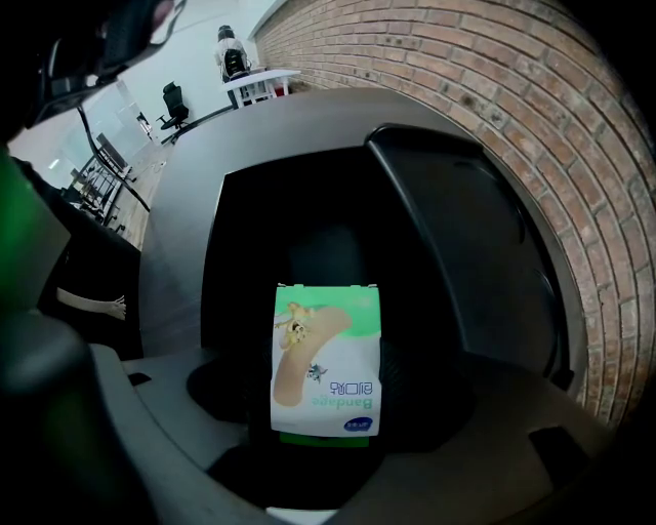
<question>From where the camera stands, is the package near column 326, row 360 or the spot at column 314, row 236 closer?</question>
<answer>the package near column 326, row 360</answer>
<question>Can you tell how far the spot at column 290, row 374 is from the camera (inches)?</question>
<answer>3.3 in</answer>
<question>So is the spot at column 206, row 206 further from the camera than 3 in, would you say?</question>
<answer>yes</answer>
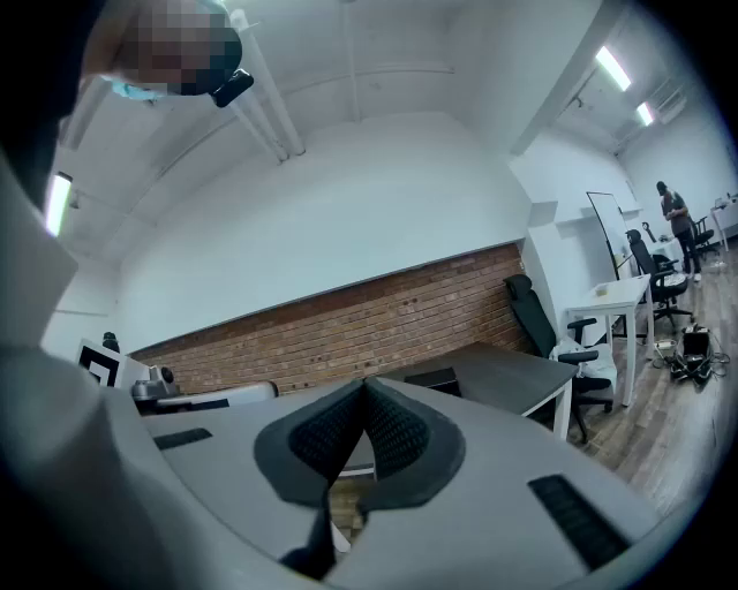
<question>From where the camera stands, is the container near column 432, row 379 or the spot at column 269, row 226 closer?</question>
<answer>the container near column 432, row 379</answer>
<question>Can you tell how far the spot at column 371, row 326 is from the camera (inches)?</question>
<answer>48.7 in</answer>
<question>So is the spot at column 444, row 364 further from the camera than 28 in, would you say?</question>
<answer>yes</answer>
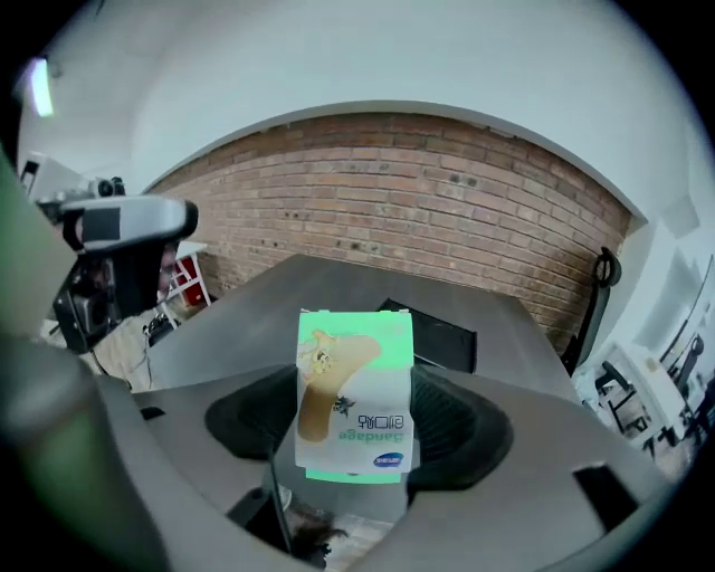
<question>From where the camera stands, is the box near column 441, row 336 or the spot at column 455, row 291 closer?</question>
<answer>the box near column 441, row 336</answer>
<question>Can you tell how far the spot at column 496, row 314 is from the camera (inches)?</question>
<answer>20.9 in</answer>
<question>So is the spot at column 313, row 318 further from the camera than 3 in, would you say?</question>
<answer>yes</answer>
